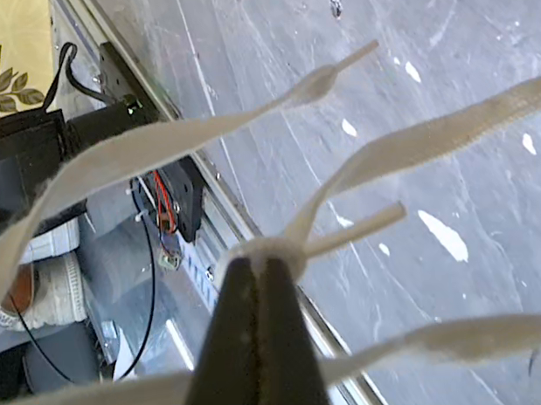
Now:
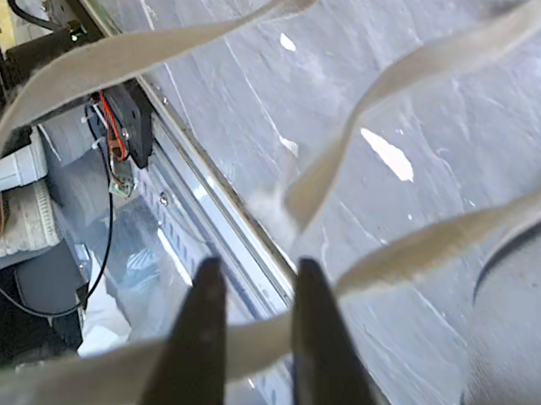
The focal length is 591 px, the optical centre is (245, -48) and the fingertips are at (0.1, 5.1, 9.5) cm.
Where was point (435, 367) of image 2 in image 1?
out of view
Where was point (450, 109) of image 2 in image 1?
[503, 196]
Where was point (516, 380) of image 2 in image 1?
out of view
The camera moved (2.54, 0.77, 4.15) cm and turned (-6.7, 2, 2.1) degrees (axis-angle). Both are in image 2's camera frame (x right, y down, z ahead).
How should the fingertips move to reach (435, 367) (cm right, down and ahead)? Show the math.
In image 1: out of view, so can't triangulate
Depth ≈ 24.1 cm
Right of the camera ≈ 7.7 cm
Down from the camera ≈ 15.9 cm
From the fingertips = (right, down, depth) - fingertips = (7.7, 15.9, 24.1) - (0.1, 5.1, 9.5) = (7.6, 10.8, 14.6) cm
Between the fingers? no
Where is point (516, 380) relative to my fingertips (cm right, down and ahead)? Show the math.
In image 1: out of view, so can't triangulate
Depth ≈ 15.2 cm
Right of the camera ≈ 7.0 cm
Down from the camera ≈ 10.3 cm
From the fingertips = (right, down, depth) - fingertips = (7.0, 10.3, 15.2) - (0.1, 5.1, 9.5) = (6.9, 5.2, 5.7) cm
Between the fingers? no
